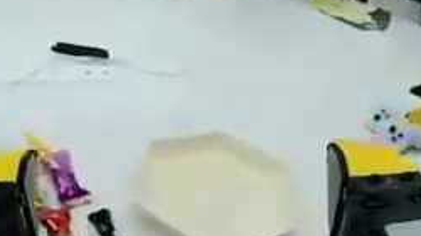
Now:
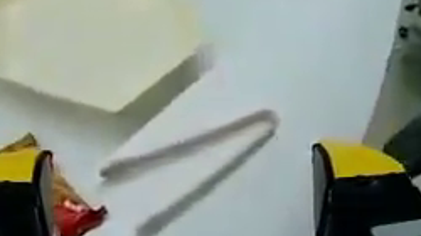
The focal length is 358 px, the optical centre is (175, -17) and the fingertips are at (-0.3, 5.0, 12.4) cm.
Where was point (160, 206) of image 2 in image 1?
out of view
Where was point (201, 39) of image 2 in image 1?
[295, 224]
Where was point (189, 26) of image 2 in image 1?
[289, 212]
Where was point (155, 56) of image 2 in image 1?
[259, 226]
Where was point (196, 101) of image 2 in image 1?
out of view
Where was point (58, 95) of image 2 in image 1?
[185, 234]
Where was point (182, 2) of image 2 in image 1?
[290, 193]
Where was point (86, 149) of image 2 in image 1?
out of view
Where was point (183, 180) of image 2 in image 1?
out of view
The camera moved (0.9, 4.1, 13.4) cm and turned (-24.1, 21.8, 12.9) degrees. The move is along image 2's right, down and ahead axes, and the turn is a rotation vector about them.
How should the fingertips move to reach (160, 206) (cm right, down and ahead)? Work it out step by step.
Same point in image 1: out of view, so can't triangulate
Depth ≈ 20.5 cm
Right of the camera ≈ -1.0 cm
Down from the camera ≈ 14.8 cm
From the fingertips = (right, down, depth) - fingertips = (-1.0, 14.8, 20.5) - (-0.3, 5.0, 12.4) = (-0.7, 9.8, 8.1) cm
Would closing now pinch that exact spot? no
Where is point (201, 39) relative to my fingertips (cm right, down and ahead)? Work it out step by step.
Same point in image 1: (295, 224)
Lens distortion: too large to triangulate
Depth ≈ 31.3 cm
Right of the camera = (x - centre x) * depth / focal length = (201 - 175) * 31.3 / 358 = 2.3 cm
Down from the camera = (y - centre y) * depth / focal length = (39 - (-17)) * 31.3 / 358 = 4.9 cm
From the fingertips = (right, down, depth) - fingertips = (2.3, 4.9, 31.3) - (-0.3, 5.0, 12.4) = (2.6, -0.1, 18.9) cm
Would closing now pinch that exact spot? no
